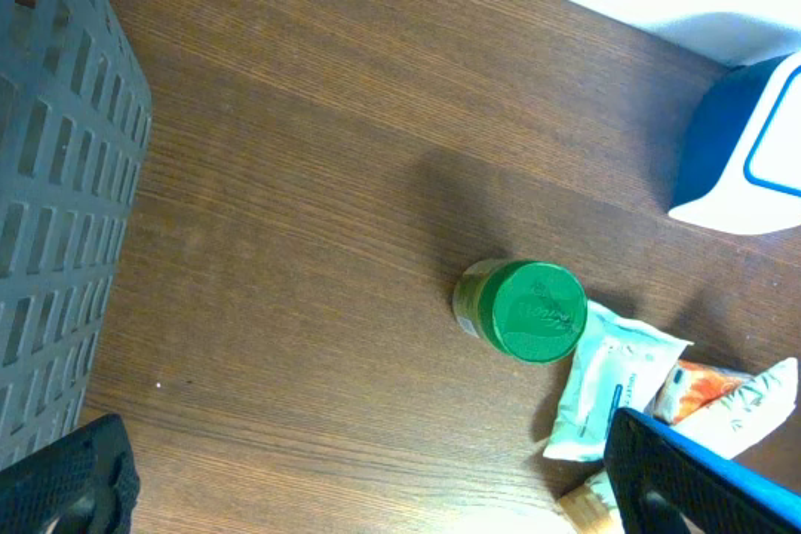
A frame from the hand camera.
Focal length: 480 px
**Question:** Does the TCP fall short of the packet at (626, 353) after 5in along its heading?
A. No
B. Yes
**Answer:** B

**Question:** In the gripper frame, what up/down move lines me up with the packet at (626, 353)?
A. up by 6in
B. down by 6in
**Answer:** B

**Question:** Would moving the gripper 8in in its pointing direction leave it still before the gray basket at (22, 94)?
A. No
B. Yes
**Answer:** A

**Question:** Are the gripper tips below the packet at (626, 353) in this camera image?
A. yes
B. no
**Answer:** A

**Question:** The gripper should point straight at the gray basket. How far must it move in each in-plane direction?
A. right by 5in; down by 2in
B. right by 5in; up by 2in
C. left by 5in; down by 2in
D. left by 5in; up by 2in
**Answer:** D

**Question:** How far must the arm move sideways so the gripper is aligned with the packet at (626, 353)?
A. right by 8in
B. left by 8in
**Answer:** A

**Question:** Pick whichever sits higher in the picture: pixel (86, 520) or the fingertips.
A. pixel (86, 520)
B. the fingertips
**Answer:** B

